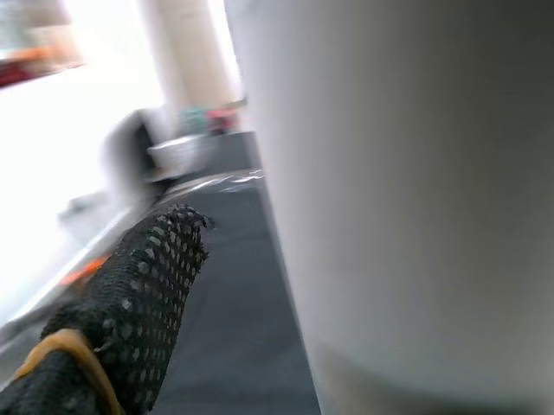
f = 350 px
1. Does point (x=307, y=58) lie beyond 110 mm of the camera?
No
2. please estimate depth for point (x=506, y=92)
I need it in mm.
37
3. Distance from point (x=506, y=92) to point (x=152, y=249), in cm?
6.2
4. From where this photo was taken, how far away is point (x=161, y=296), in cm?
6.5
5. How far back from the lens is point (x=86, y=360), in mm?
53
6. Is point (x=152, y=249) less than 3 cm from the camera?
No
